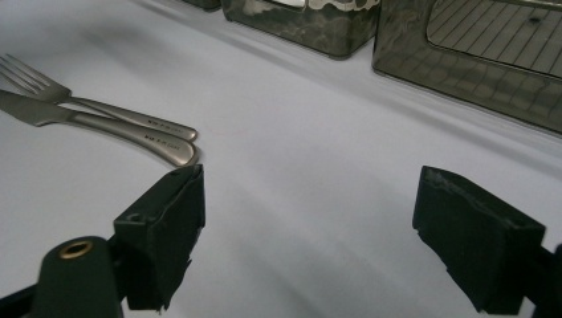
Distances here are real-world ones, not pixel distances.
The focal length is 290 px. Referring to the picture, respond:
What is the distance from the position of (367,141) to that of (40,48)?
0.35 meters

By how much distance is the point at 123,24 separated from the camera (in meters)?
0.32

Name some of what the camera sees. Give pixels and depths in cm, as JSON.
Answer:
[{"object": "fork", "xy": [100, 105], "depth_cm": 21.9}]

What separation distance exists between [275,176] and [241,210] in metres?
0.03

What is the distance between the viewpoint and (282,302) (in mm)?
119

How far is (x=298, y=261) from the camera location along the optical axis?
0.13 metres

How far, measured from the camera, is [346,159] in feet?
0.53

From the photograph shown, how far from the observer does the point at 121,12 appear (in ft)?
1.11

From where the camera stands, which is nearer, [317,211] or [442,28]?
[317,211]

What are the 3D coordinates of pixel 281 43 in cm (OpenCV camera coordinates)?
(0.1, -10.2, 25.0)

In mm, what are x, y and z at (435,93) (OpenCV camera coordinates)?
(102, -44, 188)

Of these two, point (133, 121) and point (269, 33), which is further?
point (269, 33)

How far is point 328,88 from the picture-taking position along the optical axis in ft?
0.67

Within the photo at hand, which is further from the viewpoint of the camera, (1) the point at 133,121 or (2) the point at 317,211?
(1) the point at 133,121

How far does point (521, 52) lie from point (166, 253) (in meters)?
0.27

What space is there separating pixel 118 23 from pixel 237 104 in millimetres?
223

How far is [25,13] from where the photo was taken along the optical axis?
1.214 feet

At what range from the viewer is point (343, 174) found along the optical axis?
0.16 m
